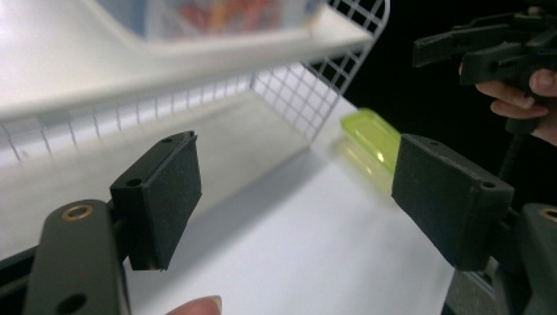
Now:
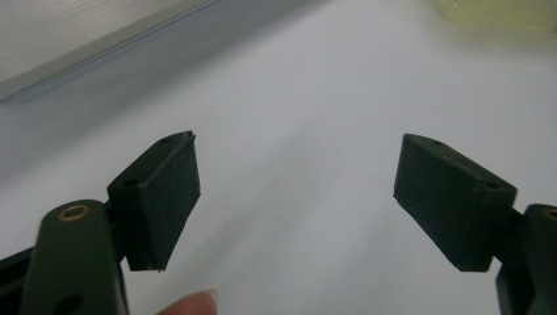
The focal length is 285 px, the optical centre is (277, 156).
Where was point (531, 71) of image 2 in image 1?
[395, 271]
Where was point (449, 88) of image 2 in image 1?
[345, 290]
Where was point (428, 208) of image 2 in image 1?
on the gripper
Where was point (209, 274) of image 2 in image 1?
out of view
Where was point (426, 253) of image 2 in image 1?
out of view
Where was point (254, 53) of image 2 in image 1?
[217, 269]
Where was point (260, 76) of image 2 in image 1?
[220, 291]
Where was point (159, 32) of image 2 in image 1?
hidden
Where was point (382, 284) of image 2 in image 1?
out of view
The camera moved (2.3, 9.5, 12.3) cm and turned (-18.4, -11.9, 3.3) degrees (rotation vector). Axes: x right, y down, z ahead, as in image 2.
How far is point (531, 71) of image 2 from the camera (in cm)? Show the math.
In image 1: (395, 271)
Lens distortion: small
With the camera's turn undone = (395, 271) rotated by (18.4, 11.9, -3.3) degrees = (464, 172)
Shift in y = 172 - 71 = 101 px
Pixels from centre = 172 - 156 = 16 px
Depth = (focal length * move down - pixels from centre * move ahead) / shift = (285 * 9.5 - 16 * 12.3) / 101 = (2707.5 - 196.8) / 101 = 2510.7 / 101 = 24.9 cm
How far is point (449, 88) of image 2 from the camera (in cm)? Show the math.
In image 1: (345, 290)
Lens distortion: small
With the camera's turn undone = (345, 290) rotated by (18.4, 11.9, -3.3) degrees = (408, 190)
Shift in y = 190 - 88 = 102 px
Pixels from centre = 190 - 156 = 34 px
Depth = (focal length * move down - pixels from centre * move ahead) / shift = (285 * 9.5 - 34 * 12.3) / 102 = (2707.5 - 418.2) / 102 = 2289.3 / 102 = 22.4 cm
